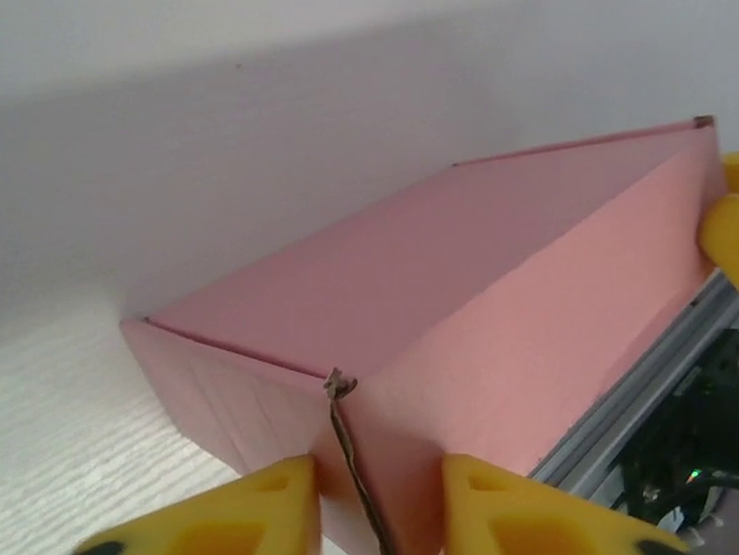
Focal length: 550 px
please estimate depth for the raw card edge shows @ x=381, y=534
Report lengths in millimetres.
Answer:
82 mm.
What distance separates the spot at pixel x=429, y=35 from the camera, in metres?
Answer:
0.219 m.
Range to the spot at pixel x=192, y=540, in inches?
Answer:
2.7 in.
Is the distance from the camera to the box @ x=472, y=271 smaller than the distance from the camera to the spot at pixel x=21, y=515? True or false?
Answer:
True.
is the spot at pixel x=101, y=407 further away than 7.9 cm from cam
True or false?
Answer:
True.
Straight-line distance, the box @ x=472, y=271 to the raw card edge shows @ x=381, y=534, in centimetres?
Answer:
5.0 cm.
